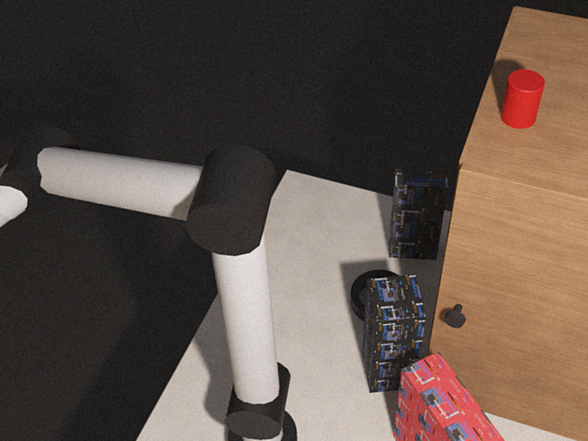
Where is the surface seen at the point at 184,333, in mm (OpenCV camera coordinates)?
(-301, 311, 2269)

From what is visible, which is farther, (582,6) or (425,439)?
(582,6)

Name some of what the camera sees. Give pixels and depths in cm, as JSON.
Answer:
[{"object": "box", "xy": [417, 213], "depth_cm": 137.9}]

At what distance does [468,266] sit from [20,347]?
5.196 feet

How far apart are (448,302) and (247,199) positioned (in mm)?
413

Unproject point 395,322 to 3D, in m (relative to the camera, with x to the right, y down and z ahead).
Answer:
(0.141, 0.142, 1.150)

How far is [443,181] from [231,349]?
1.660 ft

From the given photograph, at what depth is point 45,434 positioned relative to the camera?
6.810ft

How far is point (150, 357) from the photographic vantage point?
2219mm

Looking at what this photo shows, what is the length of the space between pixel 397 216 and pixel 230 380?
0.387 metres

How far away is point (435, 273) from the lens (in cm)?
144.5

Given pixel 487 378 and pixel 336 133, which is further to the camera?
pixel 336 133

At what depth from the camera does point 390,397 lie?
1284 mm

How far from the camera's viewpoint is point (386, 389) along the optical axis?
1.286 metres

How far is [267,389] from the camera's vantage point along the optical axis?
1.072m

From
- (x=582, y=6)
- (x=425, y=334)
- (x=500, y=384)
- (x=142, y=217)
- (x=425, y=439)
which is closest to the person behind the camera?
(x=425, y=439)

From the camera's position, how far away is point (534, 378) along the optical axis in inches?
45.28

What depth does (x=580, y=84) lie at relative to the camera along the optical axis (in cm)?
101.6
